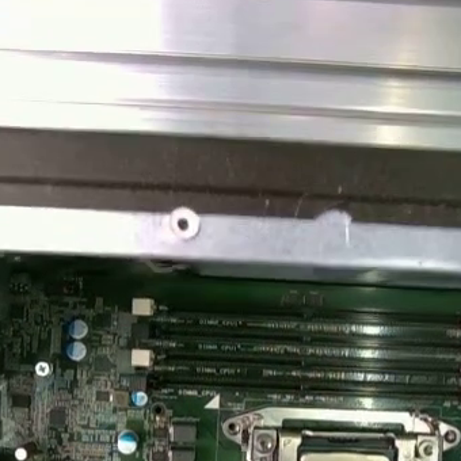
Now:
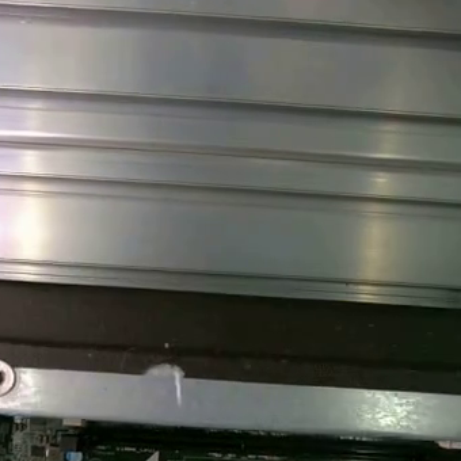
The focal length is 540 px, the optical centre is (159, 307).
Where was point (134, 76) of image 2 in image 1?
[186, 36]
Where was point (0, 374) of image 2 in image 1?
[186, 222]
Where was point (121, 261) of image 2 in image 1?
hidden
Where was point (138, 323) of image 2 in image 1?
[313, 171]
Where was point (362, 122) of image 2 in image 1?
[406, 79]
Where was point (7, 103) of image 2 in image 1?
[62, 64]
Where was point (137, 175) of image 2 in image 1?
[190, 132]
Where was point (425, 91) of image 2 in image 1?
out of view
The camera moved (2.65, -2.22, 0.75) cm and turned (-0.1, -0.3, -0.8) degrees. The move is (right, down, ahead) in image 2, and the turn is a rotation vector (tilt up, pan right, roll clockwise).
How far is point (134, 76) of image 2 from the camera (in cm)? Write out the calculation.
Match in image 1: (186, 36)
Lens distortion: small
Corrected for the turn = (186, 36) rotated by (0.1, 0.3, 0.8) degrees = (193, 35)
Parallax in x = 193 - 134 = 59 px
Pixels from centre = 193 - 159 = 34 px
Depth = (focal length · move right - pixels from centre · move ahead) / parallax = (540 · 2.65 - 34 · 0.75) / 59 = (1431 - 25.5) / 59 = 1405.5 / 59 = 23.8 cm
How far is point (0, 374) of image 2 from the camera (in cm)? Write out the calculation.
Match in image 1: (186, 222)
Lens distortion: small
Corrected for the turn = (186, 222) rotated by (0.1, 0.3, 0.8) degrees = (190, 221)
Parallax in x = 190 - 0 = 190 px
Pixels from centre = 190 - 159 = 31 px
Depth = (focal length · move right - pixels from centre · move ahead) / parallax = (540 · 2.65 - 31 · 0.75) / 190 = (1431 - 23.25) / 190 = 1407.75 / 190 = 7.4 cm
